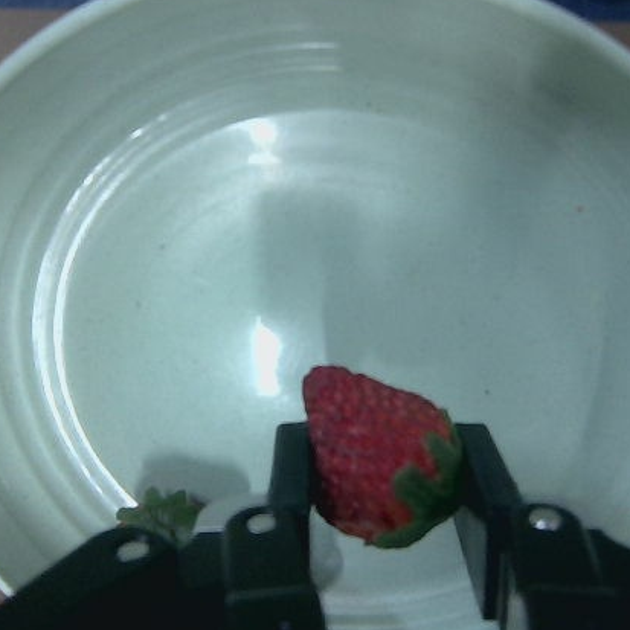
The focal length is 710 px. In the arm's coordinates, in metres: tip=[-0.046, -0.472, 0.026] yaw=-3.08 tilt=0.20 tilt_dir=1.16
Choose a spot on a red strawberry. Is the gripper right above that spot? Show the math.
Red strawberry: pixel (388, 449)
Going straight down, the gripper lands at: (385, 467)
Gap right in the image ≈ 0.001 m
Gap up in the image ≈ 0.017 m
Image right, in the arm's axes = (cos(yaw), sin(yaw)) = (cos(-3.08), sin(-3.08)) = (-0.998, -0.062)
Image up, in the arm's axes = (-sin(yaw), cos(yaw)) = (0.062, -0.998)
Move = gap right · image right + gap up · image up = 0.001 · (-0.998, -0.062) + 0.017 · (0.062, -0.998) = (0.000, -0.017) m
New position = tip + move = (-0.046, -0.472) + (0.000, -0.017) = (-0.046, -0.489) m
Length of the move = √(0.000² + (-0.017)²) = 0.017 m
Lined up (within 0.02 m)? 0.017 < 0.02, so yes
